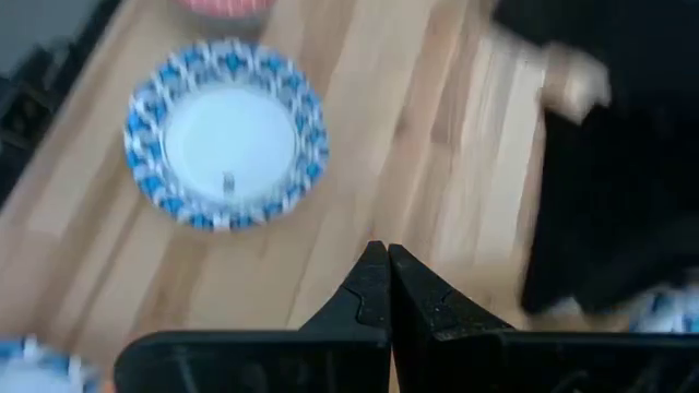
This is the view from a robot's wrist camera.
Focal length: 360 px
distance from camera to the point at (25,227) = 260 millimeters
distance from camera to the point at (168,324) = 270 millimeters
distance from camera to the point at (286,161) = 308 millimeters
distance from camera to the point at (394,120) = 350 millimeters
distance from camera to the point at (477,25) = 374 millimeters
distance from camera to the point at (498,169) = 358 millimeters
